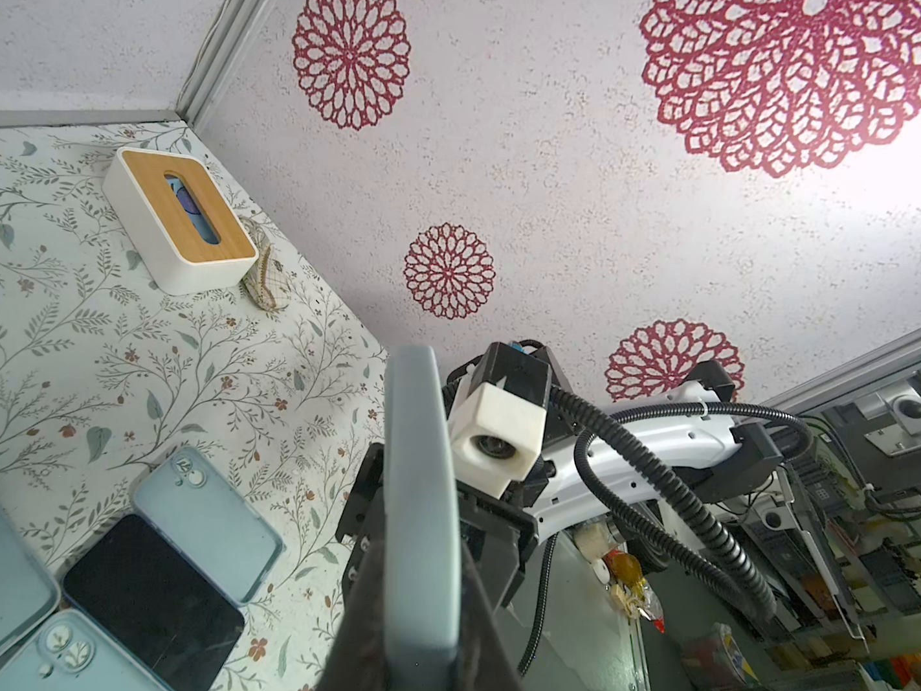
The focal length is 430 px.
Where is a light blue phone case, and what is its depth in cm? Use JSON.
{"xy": [187, 499], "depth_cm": 43.5}
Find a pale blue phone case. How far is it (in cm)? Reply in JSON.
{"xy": [70, 669], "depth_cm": 31.7}
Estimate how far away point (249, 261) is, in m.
0.608
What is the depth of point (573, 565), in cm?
87.0
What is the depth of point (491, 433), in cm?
19.0
